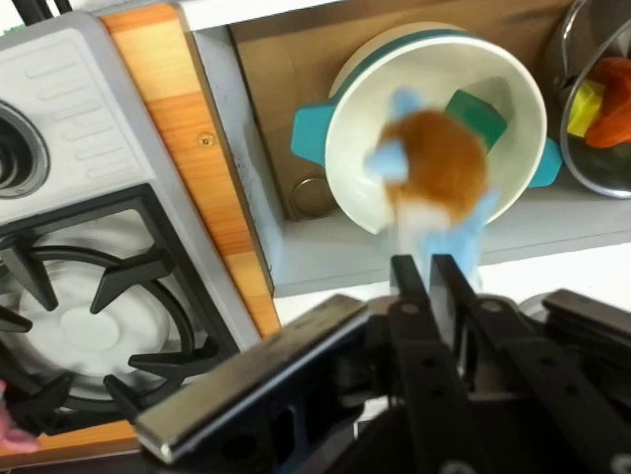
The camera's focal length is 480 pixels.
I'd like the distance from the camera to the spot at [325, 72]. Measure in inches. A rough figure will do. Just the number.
12
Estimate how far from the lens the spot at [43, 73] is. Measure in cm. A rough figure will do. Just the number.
21
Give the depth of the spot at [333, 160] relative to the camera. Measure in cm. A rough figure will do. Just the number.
27
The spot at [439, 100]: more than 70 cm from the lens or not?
No
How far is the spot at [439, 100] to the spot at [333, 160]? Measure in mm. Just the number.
86
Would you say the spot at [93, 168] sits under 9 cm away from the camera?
No
